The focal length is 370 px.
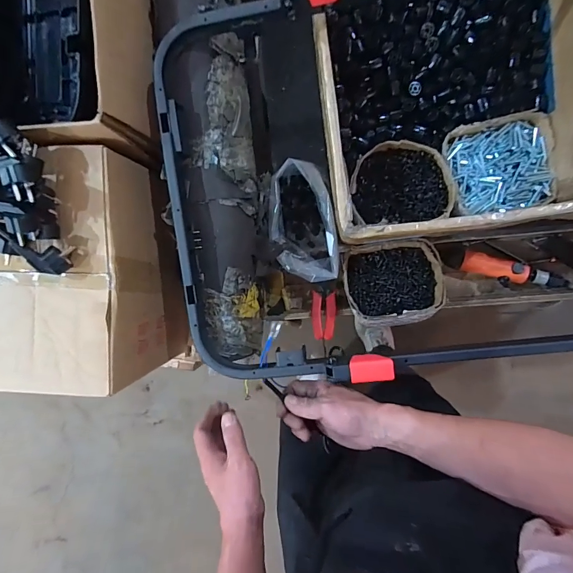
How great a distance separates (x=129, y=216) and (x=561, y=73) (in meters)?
0.658

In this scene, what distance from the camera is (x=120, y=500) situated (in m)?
1.571

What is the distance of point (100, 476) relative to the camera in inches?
62.87

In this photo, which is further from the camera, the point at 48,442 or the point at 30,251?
the point at 48,442

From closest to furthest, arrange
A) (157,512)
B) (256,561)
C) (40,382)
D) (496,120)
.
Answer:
(256,561) < (40,382) < (496,120) < (157,512)

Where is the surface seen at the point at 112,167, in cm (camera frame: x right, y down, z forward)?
(-23.4, -15.9, 49.3)

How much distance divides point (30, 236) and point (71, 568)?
72.76 inches

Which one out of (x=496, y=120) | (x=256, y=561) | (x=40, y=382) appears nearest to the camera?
(x=256, y=561)

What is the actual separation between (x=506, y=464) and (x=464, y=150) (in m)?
0.479

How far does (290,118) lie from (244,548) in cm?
71.9

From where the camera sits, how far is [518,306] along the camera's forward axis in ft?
4.477

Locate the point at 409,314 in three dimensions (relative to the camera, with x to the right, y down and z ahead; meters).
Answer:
(0.211, 0.048, 0.627)

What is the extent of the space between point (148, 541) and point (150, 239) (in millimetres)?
1551

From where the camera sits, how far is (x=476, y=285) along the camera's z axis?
727 millimetres

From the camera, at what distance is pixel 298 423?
20.53 inches

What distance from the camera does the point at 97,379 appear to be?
50.3cm

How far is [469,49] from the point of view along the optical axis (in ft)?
1.938

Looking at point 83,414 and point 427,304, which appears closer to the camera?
point 427,304

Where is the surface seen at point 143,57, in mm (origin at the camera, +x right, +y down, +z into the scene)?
(-210, -336, 540)

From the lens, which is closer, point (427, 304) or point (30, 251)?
point (30, 251)

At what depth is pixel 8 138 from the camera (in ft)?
1.414

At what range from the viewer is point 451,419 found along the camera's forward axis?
17.97 inches

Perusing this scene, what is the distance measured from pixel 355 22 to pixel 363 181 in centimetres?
25.4
